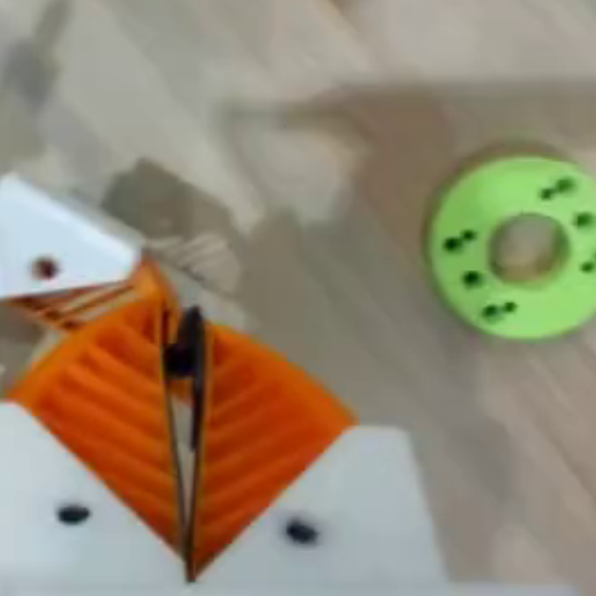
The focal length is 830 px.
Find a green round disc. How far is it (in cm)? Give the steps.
Position in the image: (537, 305)
Edge pixels: (525, 158), (525, 337)
Apparent size = 337 − 158 = 179 px
Physical size ≈ 8.7 cm
Depth = focal length × physical size / apparent size = 830 × 8.7 / 179 = 40.3 cm
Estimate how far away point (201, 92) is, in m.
0.430
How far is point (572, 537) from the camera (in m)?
0.440
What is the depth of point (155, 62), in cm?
43.2
